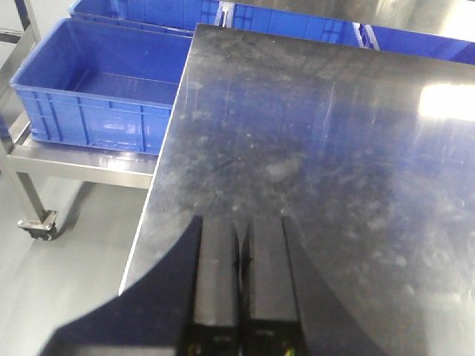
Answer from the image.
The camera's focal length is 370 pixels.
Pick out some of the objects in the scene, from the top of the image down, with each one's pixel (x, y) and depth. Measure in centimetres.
1. blue plastic crate: [86, 83]; 107.3 cm
2. metal cart: [21, 156]; 85.8 cm

